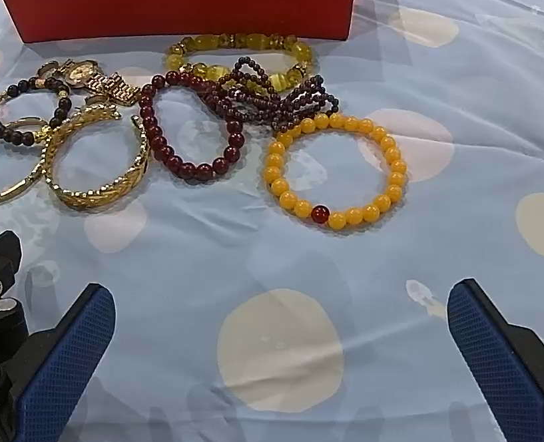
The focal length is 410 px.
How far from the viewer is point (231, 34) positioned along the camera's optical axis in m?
0.24

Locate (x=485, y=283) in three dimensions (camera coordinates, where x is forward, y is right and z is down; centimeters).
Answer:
(15.3, 8.7, 2.8)

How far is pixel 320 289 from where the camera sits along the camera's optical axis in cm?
15.7

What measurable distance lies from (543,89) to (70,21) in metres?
0.32

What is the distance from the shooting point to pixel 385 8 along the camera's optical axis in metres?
0.25

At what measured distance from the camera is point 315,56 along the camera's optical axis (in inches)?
8.83

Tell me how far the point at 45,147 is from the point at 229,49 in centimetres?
12.2

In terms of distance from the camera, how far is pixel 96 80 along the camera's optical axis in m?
0.22

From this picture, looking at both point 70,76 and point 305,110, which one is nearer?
point 305,110

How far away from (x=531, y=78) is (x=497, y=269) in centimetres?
14.4

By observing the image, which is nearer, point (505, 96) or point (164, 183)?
point (164, 183)

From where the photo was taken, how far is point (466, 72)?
8.53 inches

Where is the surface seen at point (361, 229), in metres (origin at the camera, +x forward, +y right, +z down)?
(0.169, 0.037, 0.004)

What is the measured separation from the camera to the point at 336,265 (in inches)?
6.34

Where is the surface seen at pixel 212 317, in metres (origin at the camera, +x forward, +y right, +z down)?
(0.153, -0.023, 0.037)

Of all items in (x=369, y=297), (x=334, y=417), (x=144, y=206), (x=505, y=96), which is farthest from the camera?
(x=505, y=96)

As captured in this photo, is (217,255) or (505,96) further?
(505,96)

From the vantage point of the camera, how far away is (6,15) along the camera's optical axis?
0.916 feet

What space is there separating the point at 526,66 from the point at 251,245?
0.21 metres

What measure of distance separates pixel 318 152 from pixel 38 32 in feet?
0.73

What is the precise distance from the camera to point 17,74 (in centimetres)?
23.3

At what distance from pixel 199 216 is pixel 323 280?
0.06m

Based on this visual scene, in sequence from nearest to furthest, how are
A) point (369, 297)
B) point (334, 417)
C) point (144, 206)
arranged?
point (334, 417), point (369, 297), point (144, 206)
